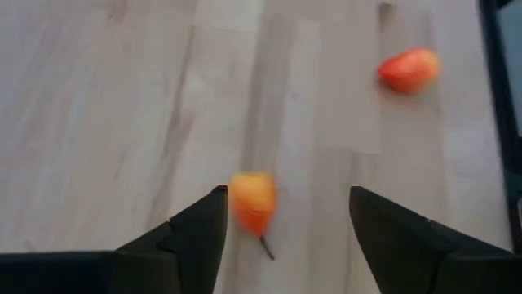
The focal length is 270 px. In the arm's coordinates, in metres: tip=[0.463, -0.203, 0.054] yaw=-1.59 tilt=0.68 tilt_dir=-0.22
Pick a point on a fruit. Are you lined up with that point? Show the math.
Fruit: at (409, 72)
Going straight down, the gripper lands at: (274, 203)
Error right in the image ≈ 0.090 m
Error up in the image ≈ 0.087 m
Image right, in the arm's axes = (cos(yaw), sin(yaw)) = (cos(-1.59), sin(-1.59)) = (-0.019, -1.000)
Image up, in the arm's axes = (-sin(yaw), cos(yaw)) = (1.000, -0.019)
Move = error right × image right + error up × image up = 0.090 × (-0.019, -1.000) + 0.087 × (1.000, -0.019) = (0.085, -0.092) m
New position = tip + move = (0.463, -0.203) + (0.085, -0.092) = (0.548, -0.295) m
Distance to move = √(0.085² + (-0.092)²) = 0.125 m
Lined up (within 0.02 m)? 0.125 ≥ 0.02, so no
